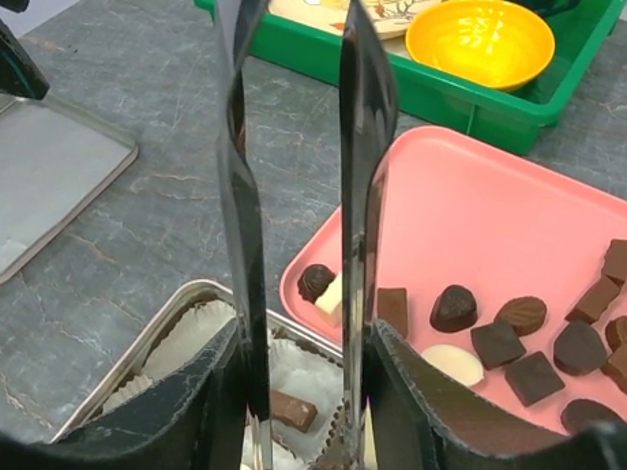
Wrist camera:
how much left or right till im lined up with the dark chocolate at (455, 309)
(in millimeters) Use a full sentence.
Relative to the jaws, the side-to-side position of the dark chocolate at (455, 309) is 98 millimeters right.
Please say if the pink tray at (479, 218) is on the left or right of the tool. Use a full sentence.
Horizontally, the pink tray at (479, 218) is offset from the gripper to the right.
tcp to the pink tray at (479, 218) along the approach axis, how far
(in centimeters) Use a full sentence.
Projected onto the approach axis, the distance from the fingertips to the pink tray at (479, 218) comes to 21 centimeters.
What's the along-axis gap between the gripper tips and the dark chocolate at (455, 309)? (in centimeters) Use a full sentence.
The forward offset of the dark chocolate at (455, 309) from the gripper's fingertips along the gripper's pointing direction is 12 centimeters.
